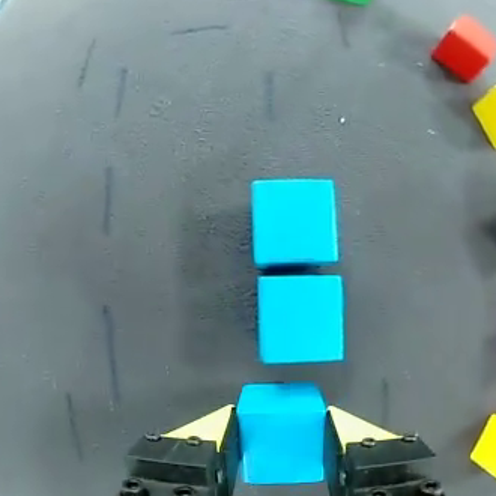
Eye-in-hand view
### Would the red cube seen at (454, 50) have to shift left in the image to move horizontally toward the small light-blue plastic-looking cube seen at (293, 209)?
yes

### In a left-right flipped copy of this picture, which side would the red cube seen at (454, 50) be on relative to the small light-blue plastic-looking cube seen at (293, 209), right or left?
left

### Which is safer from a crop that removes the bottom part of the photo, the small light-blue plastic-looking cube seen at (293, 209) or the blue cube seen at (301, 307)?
the small light-blue plastic-looking cube

